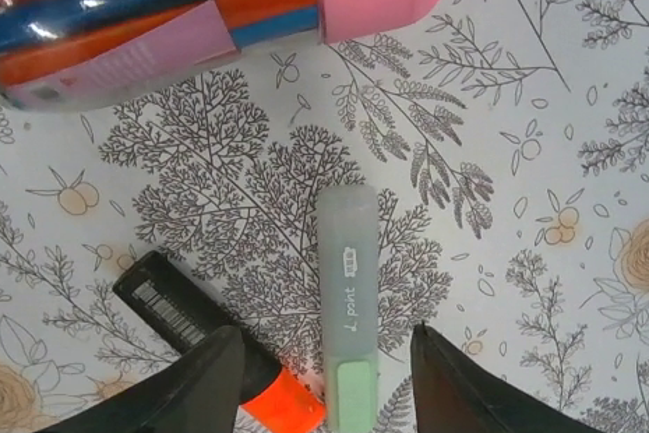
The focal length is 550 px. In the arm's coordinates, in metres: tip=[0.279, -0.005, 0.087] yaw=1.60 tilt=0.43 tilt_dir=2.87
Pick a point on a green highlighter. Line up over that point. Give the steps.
Green highlighter: at (348, 207)
Spot straight below the gripper: (300, 220)
Offset right in the image ≈ 0.017 m
Offset up in the image ≈ 0.008 m
Image right, in the arm's axes = (cos(yaw), sin(yaw)) = (cos(1.60), sin(1.60)) = (-0.029, 1.000)
Image up, in the arm's axes = (-sin(yaw), cos(yaw)) = (-1.000, -0.029)
Move = offset right × image right + offset up × image up = 0.017 × (-0.029, 1.000) + 0.008 × (-1.000, -0.029) = (-0.008, 0.017) m
Goal = tip + move = (0.279, -0.005) + (-0.008, 0.017) = (0.271, 0.012) m
Length of the move = √((-0.008)² + 0.017²) = 0.019 m
Already lined up (within 0.02 m)? 0.019 < 0.02, so yes
